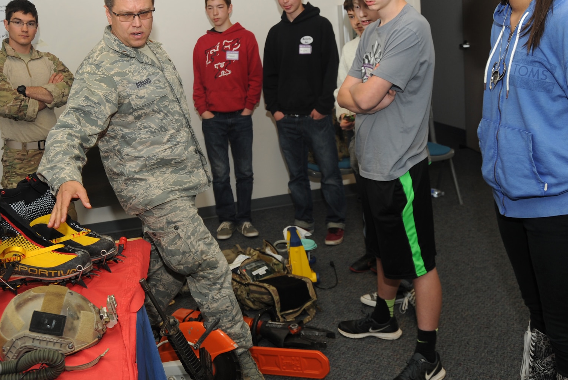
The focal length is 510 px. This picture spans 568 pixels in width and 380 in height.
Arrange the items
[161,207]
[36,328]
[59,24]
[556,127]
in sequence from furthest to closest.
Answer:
[59,24]
[161,207]
[556,127]
[36,328]

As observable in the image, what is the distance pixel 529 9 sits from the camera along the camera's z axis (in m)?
1.39

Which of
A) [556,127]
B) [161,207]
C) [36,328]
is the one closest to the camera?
[36,328]

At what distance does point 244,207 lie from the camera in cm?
408

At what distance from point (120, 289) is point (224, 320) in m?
0.55

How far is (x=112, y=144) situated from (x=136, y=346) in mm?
841

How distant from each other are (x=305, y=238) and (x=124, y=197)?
1.61 m

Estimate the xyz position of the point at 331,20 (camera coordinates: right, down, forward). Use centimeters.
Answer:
(40, -142, 428)

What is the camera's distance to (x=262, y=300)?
2626 millimetres

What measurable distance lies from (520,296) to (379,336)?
828 mm

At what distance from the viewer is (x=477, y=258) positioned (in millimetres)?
3249

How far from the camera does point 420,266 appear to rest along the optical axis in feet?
6.68

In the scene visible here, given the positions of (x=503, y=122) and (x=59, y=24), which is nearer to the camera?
(x=503, y=122)

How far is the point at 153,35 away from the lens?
399cm

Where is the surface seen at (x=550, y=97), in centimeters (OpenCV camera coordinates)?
(70, -24, 138)

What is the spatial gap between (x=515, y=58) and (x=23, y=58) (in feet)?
10.1

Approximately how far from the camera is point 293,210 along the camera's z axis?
14.7 ft

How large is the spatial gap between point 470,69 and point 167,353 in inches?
175

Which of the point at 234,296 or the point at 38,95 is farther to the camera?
the point at 38,95

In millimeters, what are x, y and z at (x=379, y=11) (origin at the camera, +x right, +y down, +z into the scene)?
(354, -667, 1915)

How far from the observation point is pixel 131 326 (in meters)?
1.35

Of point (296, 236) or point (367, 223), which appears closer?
point (367, 223)

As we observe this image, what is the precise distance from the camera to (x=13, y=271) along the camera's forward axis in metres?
1.46
